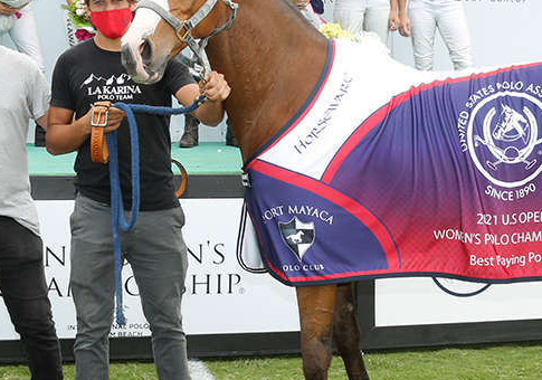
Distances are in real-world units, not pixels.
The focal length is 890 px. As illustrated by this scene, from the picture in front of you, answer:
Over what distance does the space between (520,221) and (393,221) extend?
0.53 metres

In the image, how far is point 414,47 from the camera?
9.08 metres

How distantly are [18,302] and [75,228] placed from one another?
18.2 inches

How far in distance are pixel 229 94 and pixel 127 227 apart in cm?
73

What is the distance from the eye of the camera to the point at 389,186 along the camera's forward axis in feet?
12.4

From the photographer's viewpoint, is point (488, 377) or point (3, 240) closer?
point (3, 240)

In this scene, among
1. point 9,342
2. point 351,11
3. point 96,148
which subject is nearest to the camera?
point 96,148

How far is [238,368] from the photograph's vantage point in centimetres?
556

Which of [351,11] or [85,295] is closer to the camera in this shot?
[85,295]

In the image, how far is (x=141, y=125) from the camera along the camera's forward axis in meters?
3.94

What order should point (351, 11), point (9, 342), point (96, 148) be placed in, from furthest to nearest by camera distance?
point (351, 11)
point (9, 342)
point (96, 148)

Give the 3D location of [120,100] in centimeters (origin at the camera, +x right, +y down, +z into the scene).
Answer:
(-66, -39, 386)

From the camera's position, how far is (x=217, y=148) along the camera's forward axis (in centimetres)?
822

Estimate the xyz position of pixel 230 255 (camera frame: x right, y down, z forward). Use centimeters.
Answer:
(-25, 41, 560)

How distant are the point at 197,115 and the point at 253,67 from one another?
35 cm

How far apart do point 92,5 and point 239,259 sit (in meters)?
1.31

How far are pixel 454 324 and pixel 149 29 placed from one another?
11.4 feet

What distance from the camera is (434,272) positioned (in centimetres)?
386

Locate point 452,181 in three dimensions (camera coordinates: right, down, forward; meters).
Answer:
(0.75, -0.04, 3.83)

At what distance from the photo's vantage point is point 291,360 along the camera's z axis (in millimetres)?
5766

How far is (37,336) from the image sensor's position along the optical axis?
4.14 m

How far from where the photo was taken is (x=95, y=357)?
4050 millimetres

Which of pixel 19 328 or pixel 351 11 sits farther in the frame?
pixel 351 11
